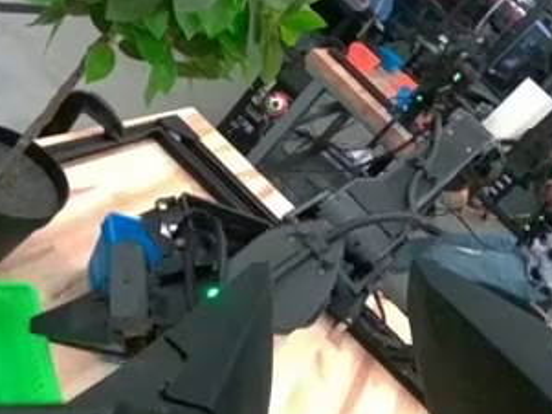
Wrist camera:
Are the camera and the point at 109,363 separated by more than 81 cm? no
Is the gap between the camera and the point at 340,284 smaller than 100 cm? yes
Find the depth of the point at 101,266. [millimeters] approx. 620 mm
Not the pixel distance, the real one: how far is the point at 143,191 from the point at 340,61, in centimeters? approx. 162.5 cm
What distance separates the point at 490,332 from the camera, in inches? approx. 3.0 in
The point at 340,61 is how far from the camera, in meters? approx. 2.298 m
